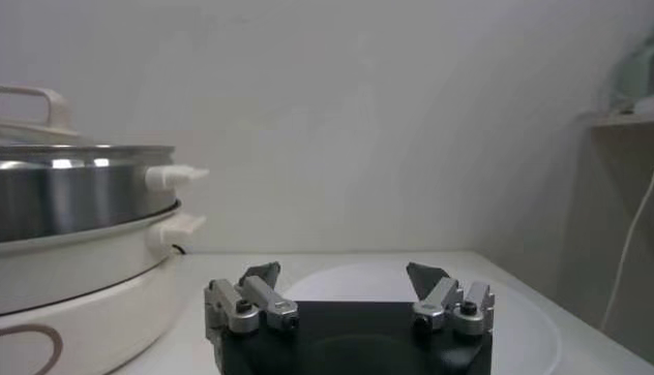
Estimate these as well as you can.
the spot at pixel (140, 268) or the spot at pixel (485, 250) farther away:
the spot at pixel (485, 250)
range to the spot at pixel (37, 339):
10.8 inches
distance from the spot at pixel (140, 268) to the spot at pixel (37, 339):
3.7 inches
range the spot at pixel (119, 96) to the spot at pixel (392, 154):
21.8 inches
